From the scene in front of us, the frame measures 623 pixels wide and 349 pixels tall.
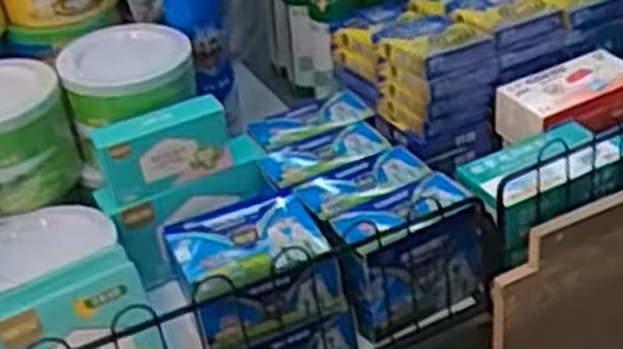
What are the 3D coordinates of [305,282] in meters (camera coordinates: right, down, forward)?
(-0.005, 0.097, 0.860)

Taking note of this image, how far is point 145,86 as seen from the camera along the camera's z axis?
1.01 m

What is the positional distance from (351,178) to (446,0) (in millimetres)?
350

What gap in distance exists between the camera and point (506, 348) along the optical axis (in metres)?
0.98

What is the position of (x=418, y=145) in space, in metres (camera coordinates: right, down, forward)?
(0.125, -0.034, 1.106)

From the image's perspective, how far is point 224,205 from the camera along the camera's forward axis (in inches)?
38.11

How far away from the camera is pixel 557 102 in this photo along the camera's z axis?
1080mm

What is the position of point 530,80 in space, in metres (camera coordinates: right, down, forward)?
(0.261, -0.112, 1.121)

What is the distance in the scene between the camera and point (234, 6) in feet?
3.67

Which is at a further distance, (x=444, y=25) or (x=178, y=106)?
(x=444, y=25)

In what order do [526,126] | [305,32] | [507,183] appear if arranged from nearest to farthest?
[507,183]
[526,126]
[305,32]

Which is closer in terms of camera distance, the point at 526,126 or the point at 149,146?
the point at 149,146

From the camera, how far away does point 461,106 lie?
1.10 meters

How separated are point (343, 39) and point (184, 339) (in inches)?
19.08

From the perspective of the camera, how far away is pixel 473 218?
3.022ft

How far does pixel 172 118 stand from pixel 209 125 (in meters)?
0.04

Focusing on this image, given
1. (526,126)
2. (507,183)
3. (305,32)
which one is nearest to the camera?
(507,183)

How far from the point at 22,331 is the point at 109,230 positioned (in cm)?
14.9

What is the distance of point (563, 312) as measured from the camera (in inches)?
38.88

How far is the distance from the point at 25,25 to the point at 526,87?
564 mm

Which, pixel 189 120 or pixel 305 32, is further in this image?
pixel 305 32

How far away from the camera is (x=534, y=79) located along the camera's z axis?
1.12 m

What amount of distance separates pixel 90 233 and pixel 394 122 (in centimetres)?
39.0
